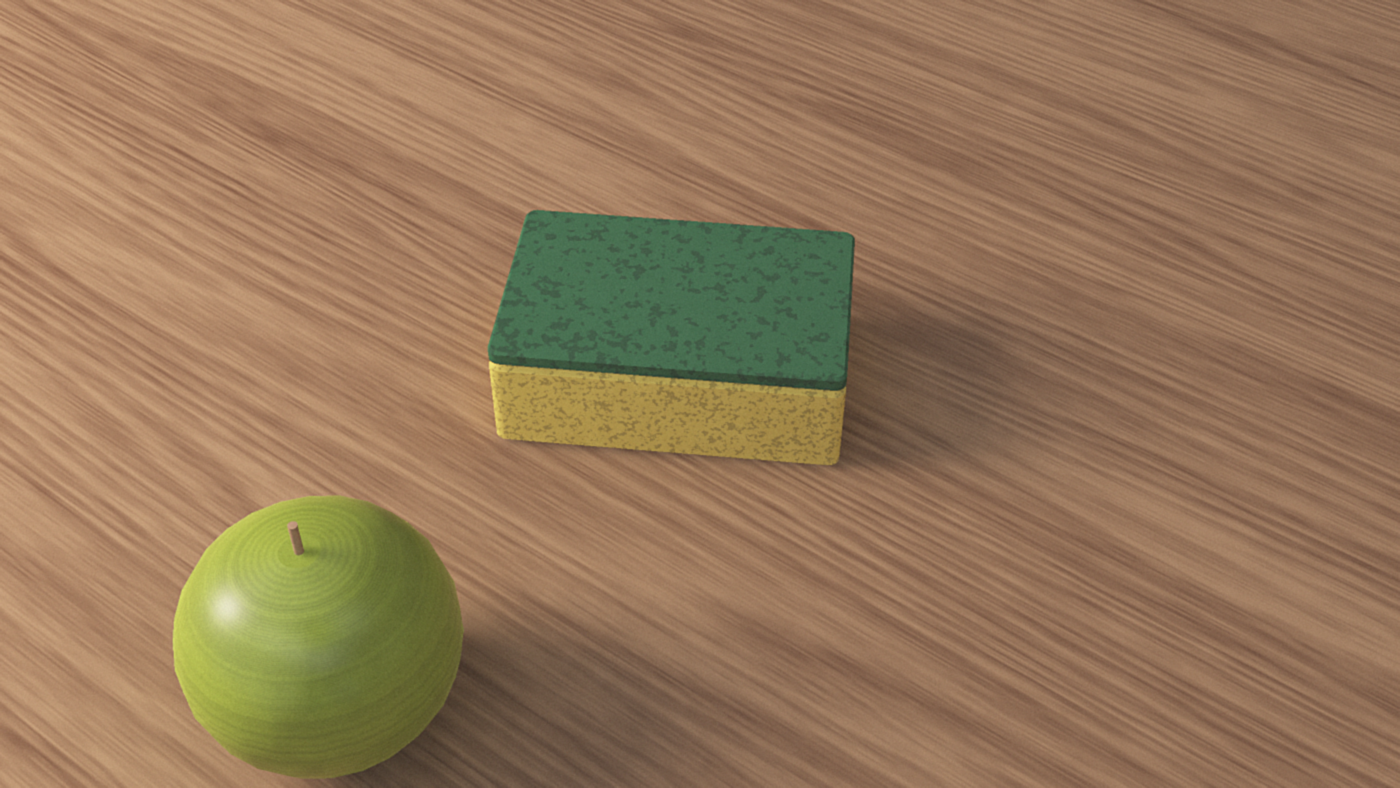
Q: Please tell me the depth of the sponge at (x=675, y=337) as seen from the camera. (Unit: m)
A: About 0.506 m
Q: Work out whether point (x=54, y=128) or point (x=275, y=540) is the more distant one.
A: Point (x=54, y=128)
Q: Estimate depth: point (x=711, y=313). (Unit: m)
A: About 0.514 m
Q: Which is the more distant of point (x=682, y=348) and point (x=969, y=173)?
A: Point (x=969, y=173)
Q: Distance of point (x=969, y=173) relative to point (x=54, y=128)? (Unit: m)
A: About 0.369 m
